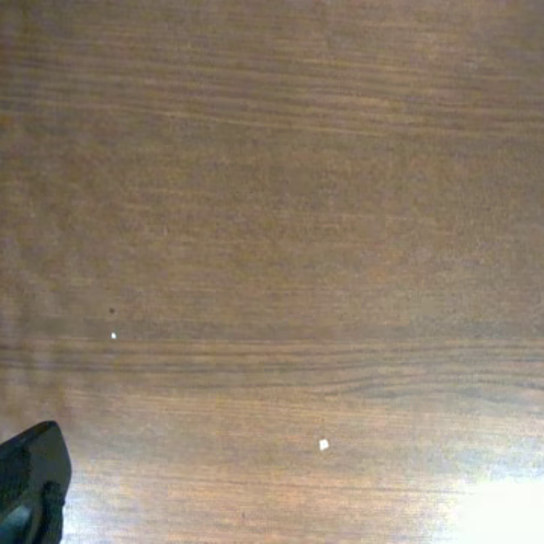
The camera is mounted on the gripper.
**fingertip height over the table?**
Roughly 223 millimetres.

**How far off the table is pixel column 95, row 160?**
Roughly 0 millimetres.

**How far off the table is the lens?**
Roughly 318 millimetres.

